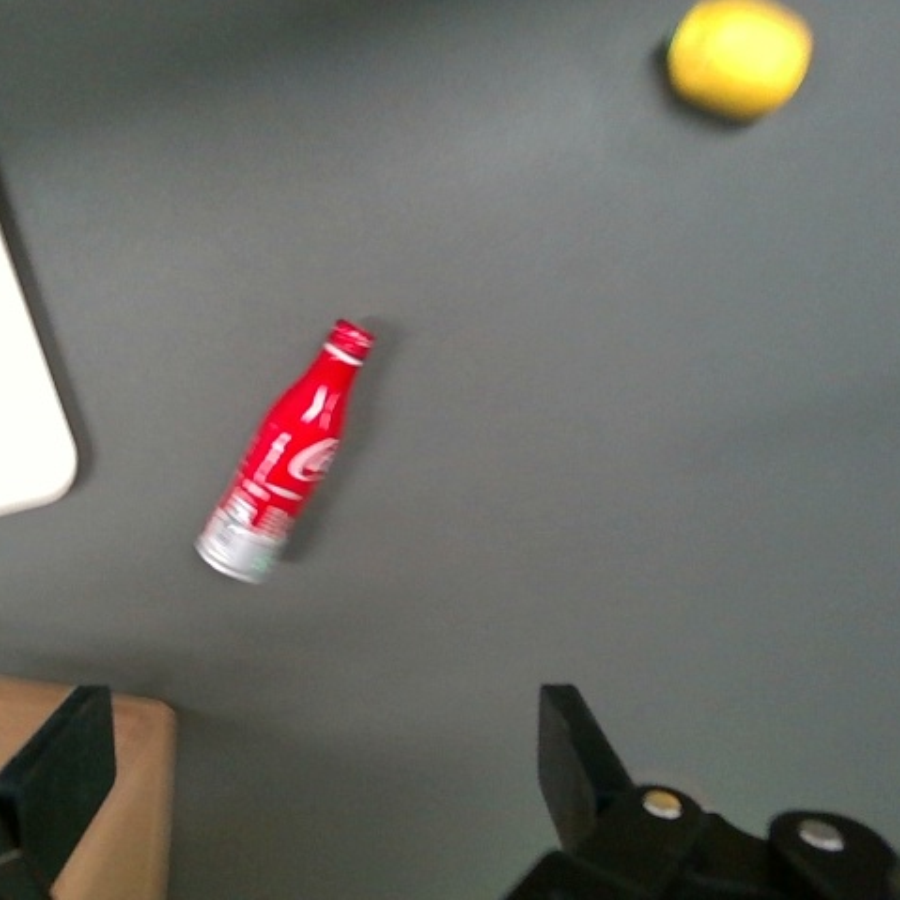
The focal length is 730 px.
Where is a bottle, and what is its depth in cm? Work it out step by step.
Location: (294, 444)
Edges: (225, 571), (359, 328)
Size in the image = √((359 − 225)² + (571 − 328)²) = 277 px
Real size ≈ 18.7 cm
Distance from the camera = focal length × real size ÷ size in the image = 730 × 18.7 ÷ 277 = 49.3 cm
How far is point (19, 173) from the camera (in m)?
0.470
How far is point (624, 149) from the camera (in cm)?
45.5
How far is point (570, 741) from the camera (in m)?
0.114
